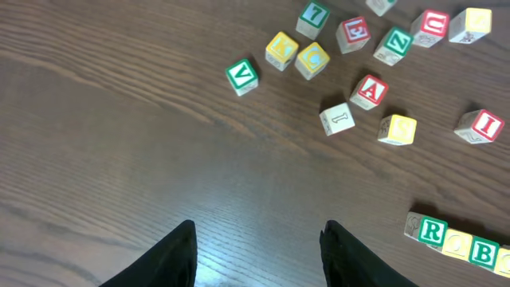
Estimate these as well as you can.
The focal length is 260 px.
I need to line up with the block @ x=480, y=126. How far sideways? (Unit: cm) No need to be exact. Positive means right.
27

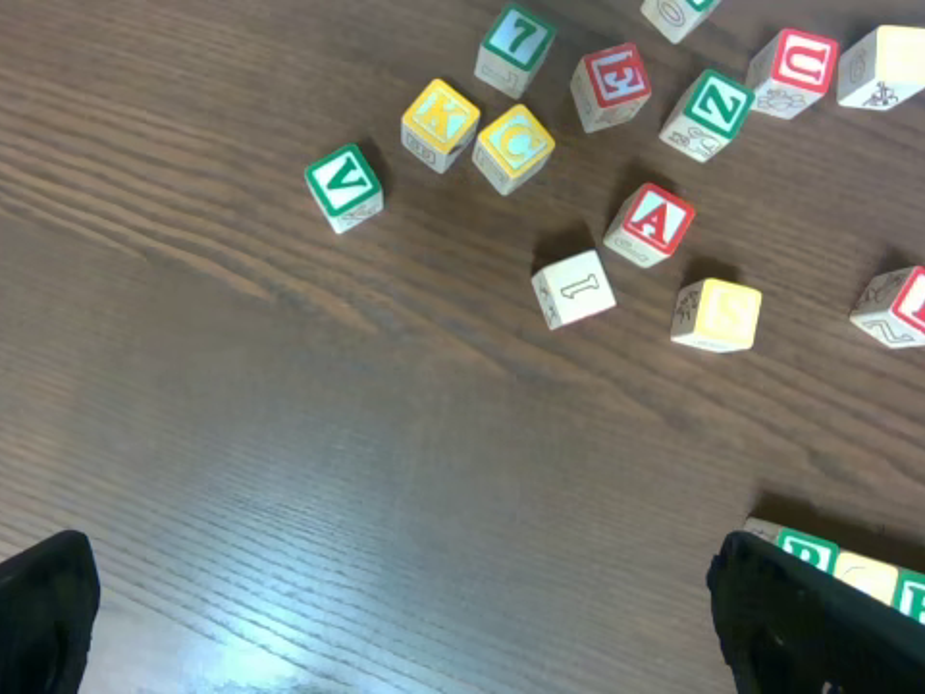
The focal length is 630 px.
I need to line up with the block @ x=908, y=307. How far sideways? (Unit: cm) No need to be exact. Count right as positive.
26

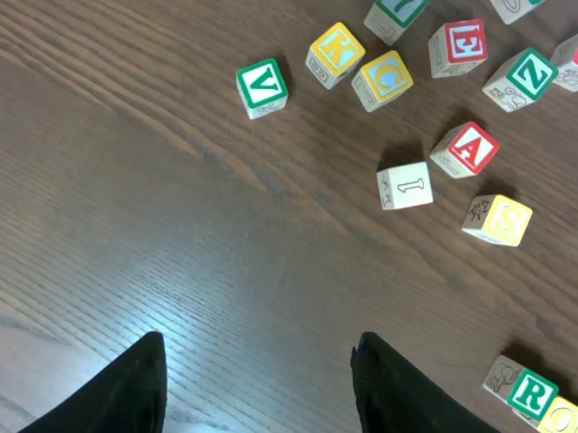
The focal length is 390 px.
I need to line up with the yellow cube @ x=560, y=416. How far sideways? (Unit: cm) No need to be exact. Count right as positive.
22

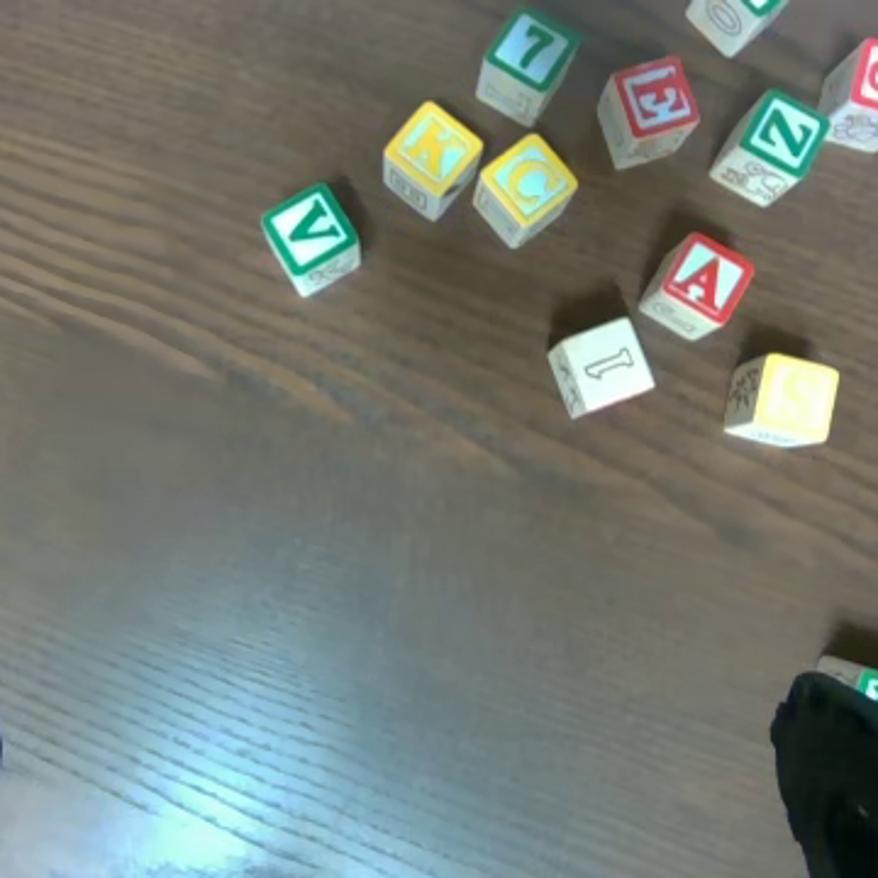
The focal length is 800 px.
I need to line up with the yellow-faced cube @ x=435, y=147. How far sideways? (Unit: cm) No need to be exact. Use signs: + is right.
2

